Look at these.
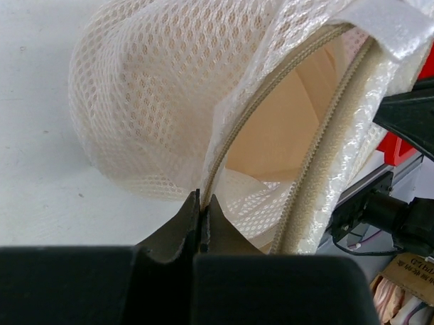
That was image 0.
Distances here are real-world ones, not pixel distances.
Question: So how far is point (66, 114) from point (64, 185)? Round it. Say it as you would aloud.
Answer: five centimetres

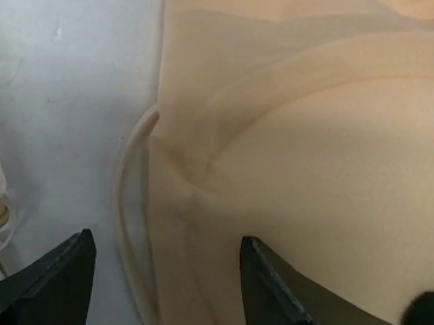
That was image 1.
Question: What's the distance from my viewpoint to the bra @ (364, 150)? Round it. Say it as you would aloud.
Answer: sixteen centimetres

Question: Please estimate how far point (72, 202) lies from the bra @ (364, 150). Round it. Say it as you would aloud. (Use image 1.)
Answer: ten centimetres

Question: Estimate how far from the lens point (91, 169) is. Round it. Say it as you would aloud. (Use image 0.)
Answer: twenty centimetres

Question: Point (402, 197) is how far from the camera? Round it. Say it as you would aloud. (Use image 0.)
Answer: sixty-eight centimetres

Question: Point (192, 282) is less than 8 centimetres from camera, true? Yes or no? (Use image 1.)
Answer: no

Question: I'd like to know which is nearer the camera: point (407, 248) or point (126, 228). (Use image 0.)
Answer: point (126, 228)

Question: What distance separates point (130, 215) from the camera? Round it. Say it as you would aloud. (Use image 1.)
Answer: sixteen centimetres

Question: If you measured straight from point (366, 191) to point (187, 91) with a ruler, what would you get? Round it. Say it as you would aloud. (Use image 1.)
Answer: seven centimetres

